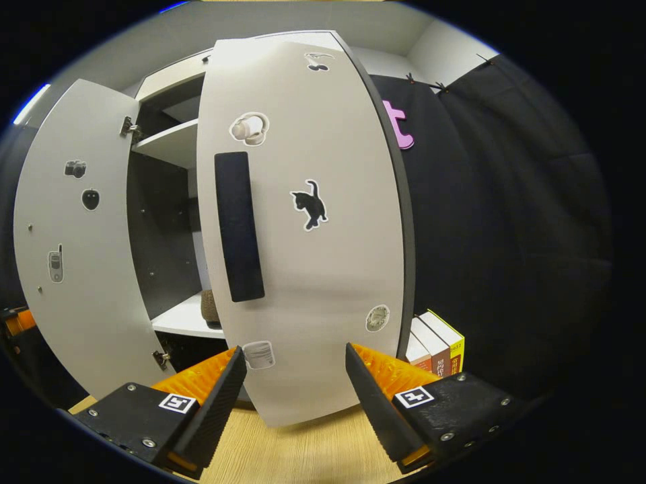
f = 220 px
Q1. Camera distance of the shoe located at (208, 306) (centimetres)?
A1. The depth is 33.9 cm.

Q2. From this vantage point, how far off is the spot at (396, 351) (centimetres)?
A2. Approximately 31.2 cm.

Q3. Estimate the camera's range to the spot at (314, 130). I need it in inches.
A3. Estimated at 9.4 in.

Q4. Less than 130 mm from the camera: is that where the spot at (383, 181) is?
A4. No.

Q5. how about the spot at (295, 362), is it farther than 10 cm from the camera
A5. Yes.

